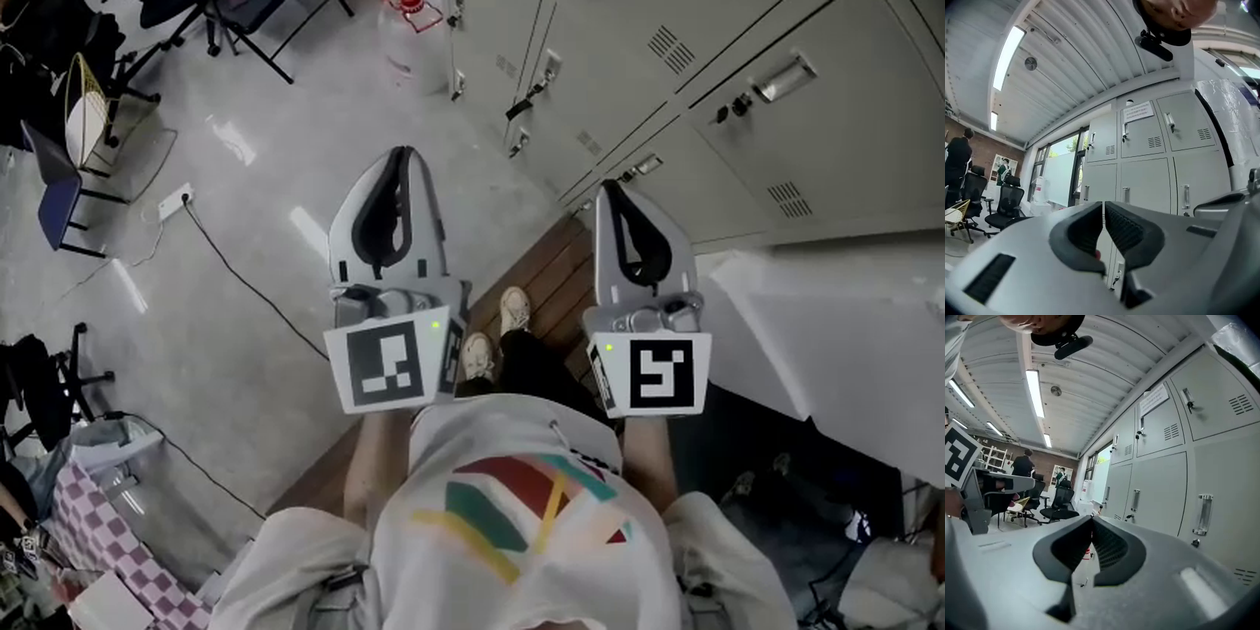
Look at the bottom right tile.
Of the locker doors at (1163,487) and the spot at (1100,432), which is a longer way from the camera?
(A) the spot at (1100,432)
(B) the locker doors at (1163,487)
A
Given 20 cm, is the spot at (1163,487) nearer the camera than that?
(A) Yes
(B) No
B
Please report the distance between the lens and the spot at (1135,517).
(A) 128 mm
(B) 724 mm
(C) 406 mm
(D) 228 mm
C
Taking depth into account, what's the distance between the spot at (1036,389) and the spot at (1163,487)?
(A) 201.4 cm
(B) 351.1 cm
A
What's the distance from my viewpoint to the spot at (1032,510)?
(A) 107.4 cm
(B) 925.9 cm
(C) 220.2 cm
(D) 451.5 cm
C
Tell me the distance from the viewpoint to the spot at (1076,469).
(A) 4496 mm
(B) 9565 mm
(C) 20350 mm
A
